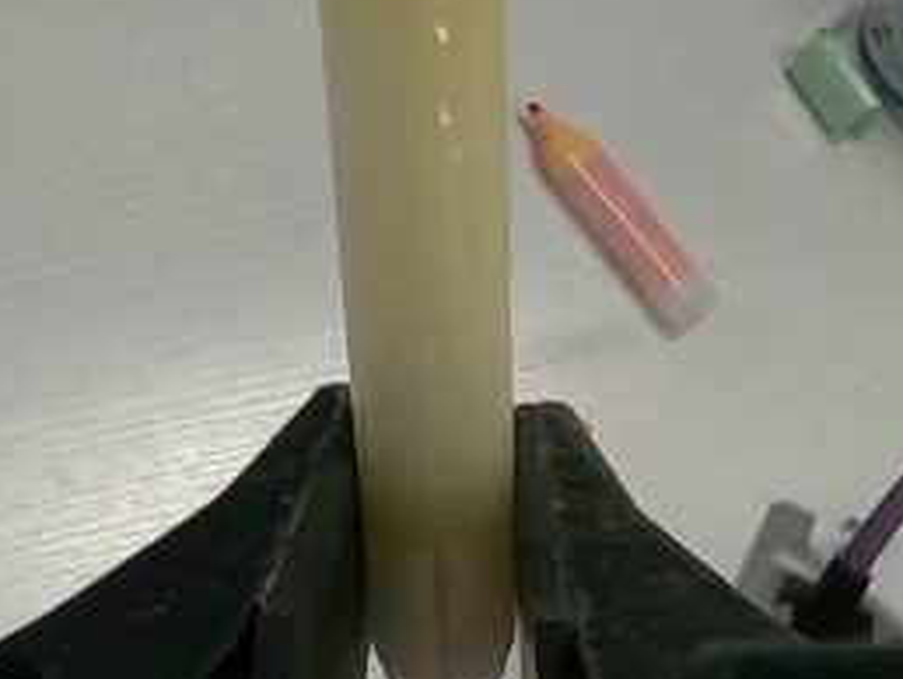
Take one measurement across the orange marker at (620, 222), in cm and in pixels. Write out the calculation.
True size ≈ 10.5 cm
Opposite edges: (527, 105), (699, 321)
Size in pixels = √((699 − 527)² + (321 − 105)²) = 276 px
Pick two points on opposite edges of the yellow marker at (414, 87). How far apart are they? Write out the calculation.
True size ≈ 1.3 cm
Opposite edges: (327, 89), (502, 85)
Size in pixels = √((502 − 327)² + (89 − 85)²) = 175 px
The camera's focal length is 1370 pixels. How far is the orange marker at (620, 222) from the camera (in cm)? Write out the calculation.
Distance from the camera = focal length × true size ÷ size in pixels = 1370 × 10.5 ÷ 276 = 52.1 cm
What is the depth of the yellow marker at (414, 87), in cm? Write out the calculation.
Distance from the camera = focal length × true size ÷ size in pixels = 1370 × 1.3 ÷ 175 = 10.2 cm
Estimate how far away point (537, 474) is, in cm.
11.7
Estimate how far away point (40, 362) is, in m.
0.412
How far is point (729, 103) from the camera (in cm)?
57.7
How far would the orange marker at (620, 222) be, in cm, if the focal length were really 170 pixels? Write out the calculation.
Distance from the camera = focal length × true size ÷ size in pixels = 170 × 10.5 ÷ 276 = 6.5 cm
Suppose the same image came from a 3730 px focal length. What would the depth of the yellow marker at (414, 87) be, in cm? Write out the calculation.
Distance from the camera = focal length × true size ÷ size in pixels = 3730 × 1.3 ÷ 175 = 27.7 cm
